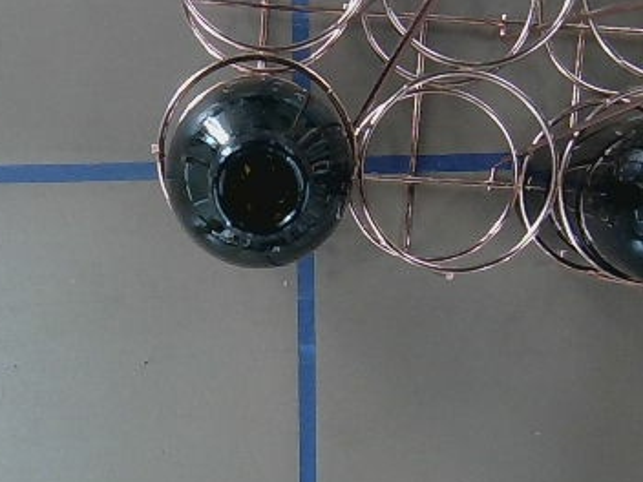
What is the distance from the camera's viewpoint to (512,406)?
0.495 metres

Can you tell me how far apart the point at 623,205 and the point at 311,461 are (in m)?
0.242

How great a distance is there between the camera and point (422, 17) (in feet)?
1.531

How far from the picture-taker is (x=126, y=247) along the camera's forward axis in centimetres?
47.6

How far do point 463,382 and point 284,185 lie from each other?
0.980 ft

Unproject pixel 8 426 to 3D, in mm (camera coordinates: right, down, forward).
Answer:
(-182, 108, 477)

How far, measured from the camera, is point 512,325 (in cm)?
49.2

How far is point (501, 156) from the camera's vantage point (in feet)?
1.597

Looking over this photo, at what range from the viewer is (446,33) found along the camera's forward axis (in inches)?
18.91

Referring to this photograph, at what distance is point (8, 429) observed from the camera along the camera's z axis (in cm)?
47.7

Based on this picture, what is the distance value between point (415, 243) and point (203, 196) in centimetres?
20.6

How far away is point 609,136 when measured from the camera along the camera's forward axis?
1.198 ft

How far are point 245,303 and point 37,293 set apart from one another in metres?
0.119

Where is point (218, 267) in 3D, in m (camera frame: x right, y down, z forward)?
(-0.059, 0.015, 0.480)

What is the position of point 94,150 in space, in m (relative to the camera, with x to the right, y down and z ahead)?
(-0.128, -0.051, 0.472)

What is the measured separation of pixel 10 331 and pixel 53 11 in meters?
0.181

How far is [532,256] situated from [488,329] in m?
0.049

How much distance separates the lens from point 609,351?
0.497 metres
